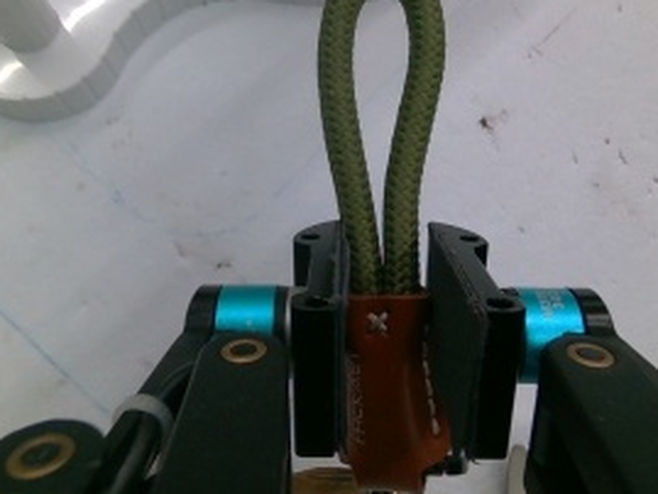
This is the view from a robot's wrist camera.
**How far does the camera sit from pixel (209, 394)?**
2.5 inches

**How far does the camera sit from pixel (519, 64)?**
8.4 inches

**How far does the camera sit from pixel (182, 169)?**
7.5 inches

**How far does the camera sit from pixel (463, 446)?**
3.1 inches

**How far does the camera sit from pixel (258, 245)?**
7.4 inches

